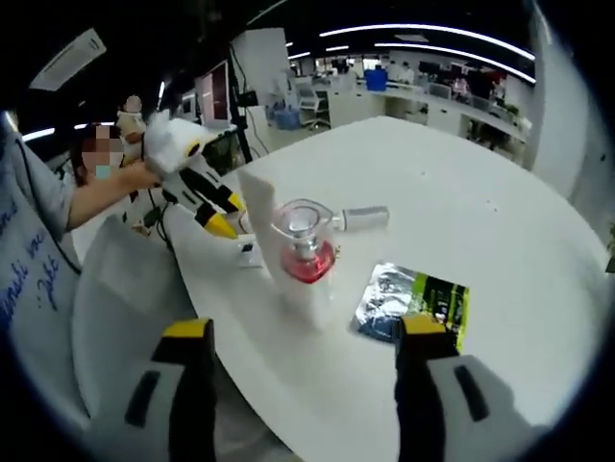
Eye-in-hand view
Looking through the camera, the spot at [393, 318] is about 22.0 cm away.
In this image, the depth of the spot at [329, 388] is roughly 17.3 cm.
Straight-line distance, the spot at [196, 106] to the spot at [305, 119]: 247.6 cm.
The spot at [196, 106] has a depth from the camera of 111.9 cm.
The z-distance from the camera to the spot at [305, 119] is 321.6 cm.
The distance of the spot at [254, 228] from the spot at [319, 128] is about 347.3 cm.
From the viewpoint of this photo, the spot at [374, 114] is 227.5 cm away.
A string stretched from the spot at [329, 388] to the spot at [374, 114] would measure 286.5 cm.
